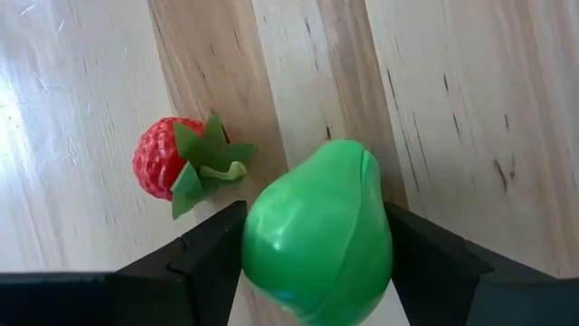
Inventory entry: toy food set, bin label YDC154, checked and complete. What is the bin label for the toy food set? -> YDC154
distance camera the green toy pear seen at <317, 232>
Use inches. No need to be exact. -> 3in
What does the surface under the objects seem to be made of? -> It seems to be made of wood.
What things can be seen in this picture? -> a strawberry, a shiny green object, black gripper fingers, a wooden surface
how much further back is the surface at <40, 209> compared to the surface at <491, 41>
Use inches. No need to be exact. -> 1in
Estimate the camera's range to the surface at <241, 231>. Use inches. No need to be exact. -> 4in
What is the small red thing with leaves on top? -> a strawberry
